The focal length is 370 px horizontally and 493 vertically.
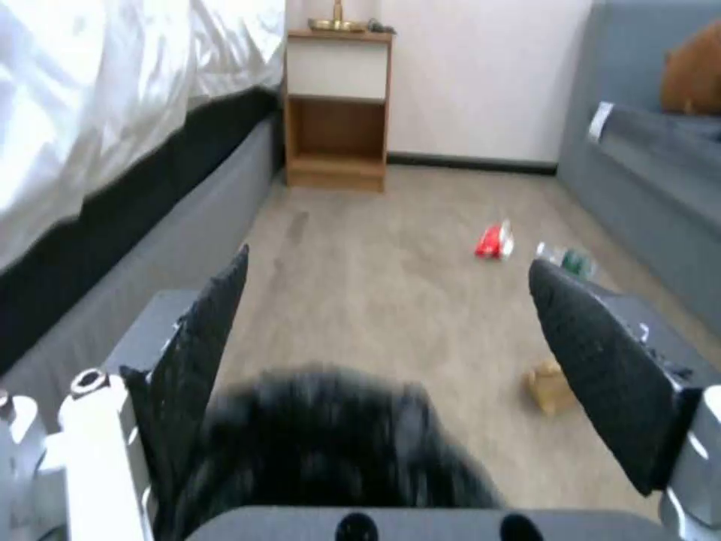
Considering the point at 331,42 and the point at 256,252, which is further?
the point at 331,42

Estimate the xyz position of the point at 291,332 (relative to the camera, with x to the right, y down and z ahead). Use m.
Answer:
(-0.152, 0.105, 0.821)

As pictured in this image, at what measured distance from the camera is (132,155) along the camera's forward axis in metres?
0.573

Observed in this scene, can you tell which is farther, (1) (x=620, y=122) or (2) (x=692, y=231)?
(1) (x=620, y=122)

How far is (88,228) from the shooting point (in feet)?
1.767

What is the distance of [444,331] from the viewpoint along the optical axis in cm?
85.5

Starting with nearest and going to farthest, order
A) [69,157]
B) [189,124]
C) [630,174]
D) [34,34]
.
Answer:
1. [34,34]
2. [69,157]
3. [189,124]
4. [630,174]

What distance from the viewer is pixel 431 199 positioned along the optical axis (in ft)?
4.793

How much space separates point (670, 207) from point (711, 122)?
193 millimetres

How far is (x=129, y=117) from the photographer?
0.539 metres

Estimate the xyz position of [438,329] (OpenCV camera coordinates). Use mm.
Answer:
(186, 105, 859)

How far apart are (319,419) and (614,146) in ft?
4.542

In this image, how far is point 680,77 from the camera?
1165mm

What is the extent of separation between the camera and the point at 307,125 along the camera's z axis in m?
1.662

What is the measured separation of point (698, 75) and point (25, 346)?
5.569ft

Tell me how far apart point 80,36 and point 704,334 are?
1.300 m

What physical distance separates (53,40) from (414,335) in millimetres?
705

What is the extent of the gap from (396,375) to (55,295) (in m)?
0.563

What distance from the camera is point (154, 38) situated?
588mm

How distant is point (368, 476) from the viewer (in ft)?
0.956

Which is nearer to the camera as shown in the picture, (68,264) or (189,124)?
(68,264)

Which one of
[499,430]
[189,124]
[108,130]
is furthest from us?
[189,124]

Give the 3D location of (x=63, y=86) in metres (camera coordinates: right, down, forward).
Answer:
(-0.334, -0.155, 0.410)
